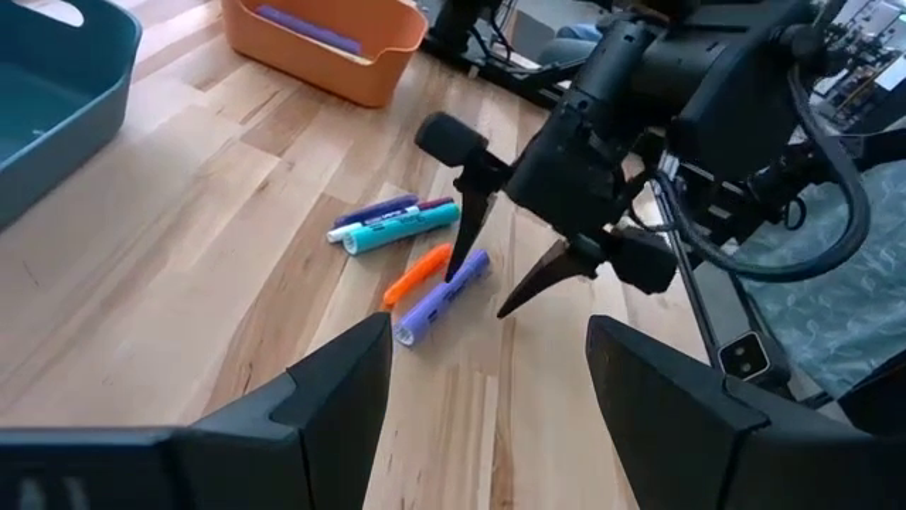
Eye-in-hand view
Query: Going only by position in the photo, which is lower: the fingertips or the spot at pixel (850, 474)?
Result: The spot at pixel (850, 474)
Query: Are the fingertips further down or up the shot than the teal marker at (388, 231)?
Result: Down
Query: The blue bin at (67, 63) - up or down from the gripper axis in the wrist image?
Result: Up
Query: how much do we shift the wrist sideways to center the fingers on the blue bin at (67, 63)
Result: Left by 294 millimeters
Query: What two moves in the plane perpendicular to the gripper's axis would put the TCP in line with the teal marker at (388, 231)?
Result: Left by 65 millimeters and down by 50 millimeters
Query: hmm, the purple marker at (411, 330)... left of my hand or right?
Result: Left
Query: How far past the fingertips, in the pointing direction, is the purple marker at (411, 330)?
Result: 182 millimeters
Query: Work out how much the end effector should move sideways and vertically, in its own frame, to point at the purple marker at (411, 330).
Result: Left by 41 millimeters and down by 98 millimeters
